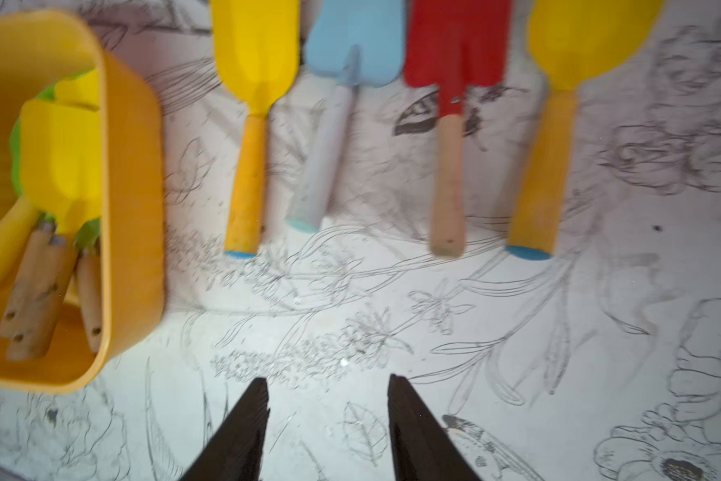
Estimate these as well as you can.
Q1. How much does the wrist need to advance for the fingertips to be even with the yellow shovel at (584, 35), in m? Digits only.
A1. 0.152

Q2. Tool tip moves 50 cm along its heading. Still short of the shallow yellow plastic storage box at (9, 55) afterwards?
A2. no

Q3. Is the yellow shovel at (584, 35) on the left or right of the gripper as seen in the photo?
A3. right

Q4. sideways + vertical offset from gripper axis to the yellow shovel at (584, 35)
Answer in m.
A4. right 0.165; up 0.118

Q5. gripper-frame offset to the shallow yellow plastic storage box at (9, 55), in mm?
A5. left 256; up 112; forward 188

